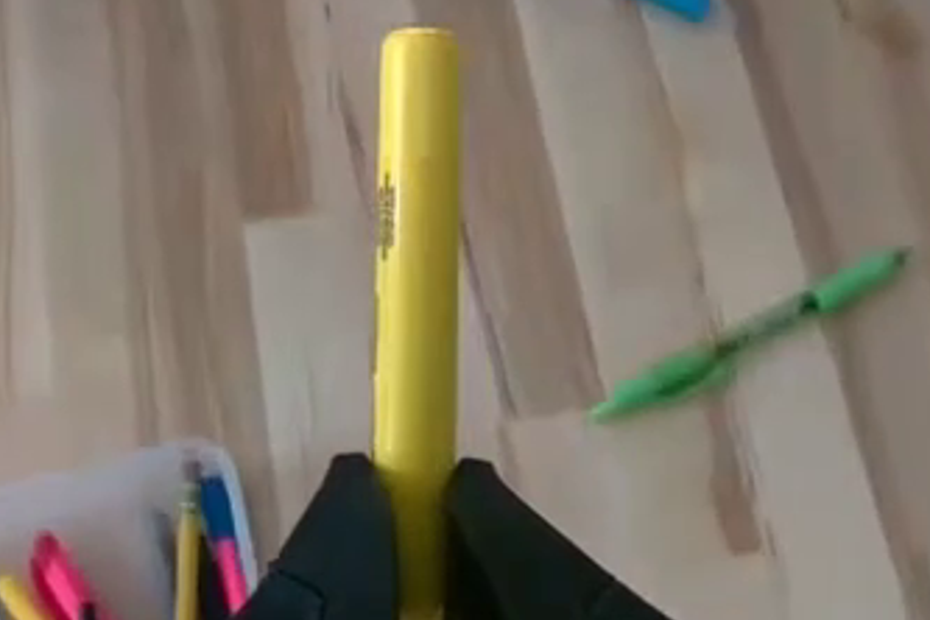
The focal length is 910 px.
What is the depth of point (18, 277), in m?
0.392
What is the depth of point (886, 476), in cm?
33.4
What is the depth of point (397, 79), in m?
0.101
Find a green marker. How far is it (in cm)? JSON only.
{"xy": [691, 372], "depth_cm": 34.5}
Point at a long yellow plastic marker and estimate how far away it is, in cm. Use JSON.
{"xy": [417, 104], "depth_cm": 10.0}
